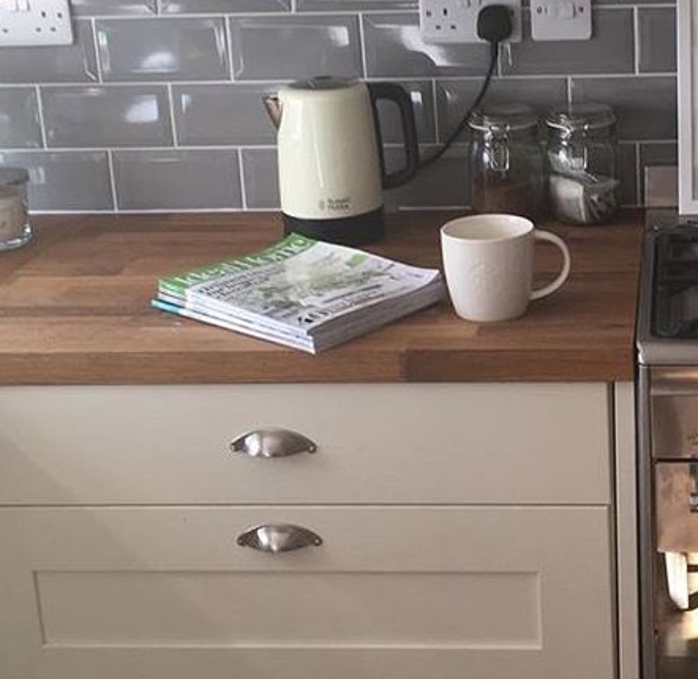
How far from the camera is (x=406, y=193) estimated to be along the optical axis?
2362 mm

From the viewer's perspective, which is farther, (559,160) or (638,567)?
(559,160)

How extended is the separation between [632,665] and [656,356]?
1.36ft

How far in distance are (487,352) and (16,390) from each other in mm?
563

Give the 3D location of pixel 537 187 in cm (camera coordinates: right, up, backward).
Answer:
(27, 22, -223)

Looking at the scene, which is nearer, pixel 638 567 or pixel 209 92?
pixel 638 567

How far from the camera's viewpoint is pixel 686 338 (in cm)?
173

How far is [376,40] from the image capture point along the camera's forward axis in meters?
2.30

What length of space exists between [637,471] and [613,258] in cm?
36

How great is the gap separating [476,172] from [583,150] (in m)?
0.16

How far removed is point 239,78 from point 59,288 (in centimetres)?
48

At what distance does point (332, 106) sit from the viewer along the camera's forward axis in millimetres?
2078

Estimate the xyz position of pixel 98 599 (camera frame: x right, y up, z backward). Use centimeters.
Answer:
(-31, -32, -197)

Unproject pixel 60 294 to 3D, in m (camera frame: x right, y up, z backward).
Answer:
(-0.37, 0.06, -2.04)

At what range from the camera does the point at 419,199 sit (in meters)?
2.36

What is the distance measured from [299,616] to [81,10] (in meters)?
1.00

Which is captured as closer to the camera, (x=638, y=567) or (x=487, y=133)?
(x=638, y=567)

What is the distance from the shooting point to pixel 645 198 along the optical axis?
2.29 metres

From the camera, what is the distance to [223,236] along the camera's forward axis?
228cm

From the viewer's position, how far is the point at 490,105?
2.30 m

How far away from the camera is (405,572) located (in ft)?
6.21
